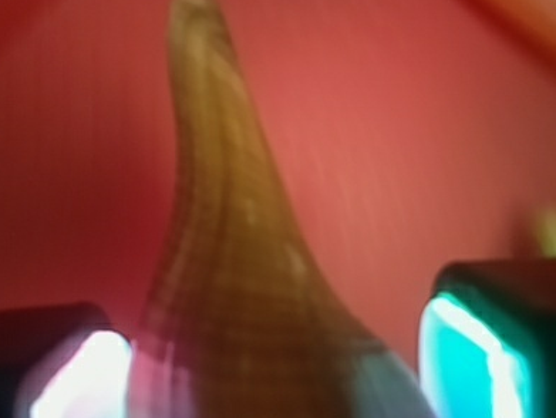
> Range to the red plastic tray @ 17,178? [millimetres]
around 125 millimetres
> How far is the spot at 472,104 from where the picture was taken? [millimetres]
around 143 millimetres
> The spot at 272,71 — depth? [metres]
around 0.132 metres
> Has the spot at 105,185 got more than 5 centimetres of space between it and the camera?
yes
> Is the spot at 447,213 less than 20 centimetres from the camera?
yes
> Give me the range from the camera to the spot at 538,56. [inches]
around 5.7 inches
